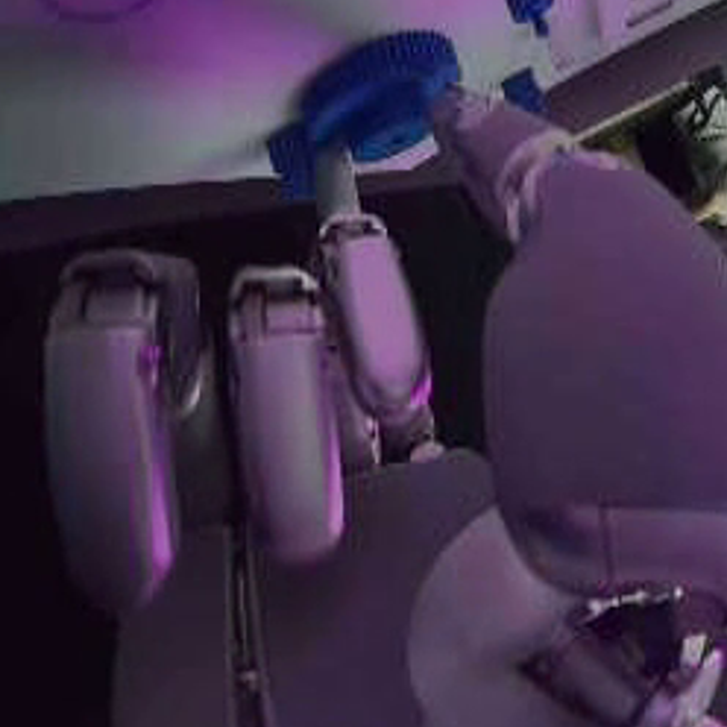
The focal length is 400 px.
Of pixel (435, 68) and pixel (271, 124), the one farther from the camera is pixel (271, 124).
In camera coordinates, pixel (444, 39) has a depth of 109 mm.
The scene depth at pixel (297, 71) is 106 mm.
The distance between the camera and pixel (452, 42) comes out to 119 mm.
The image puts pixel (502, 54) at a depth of 143 mm.
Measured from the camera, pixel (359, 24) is 93 mm away.
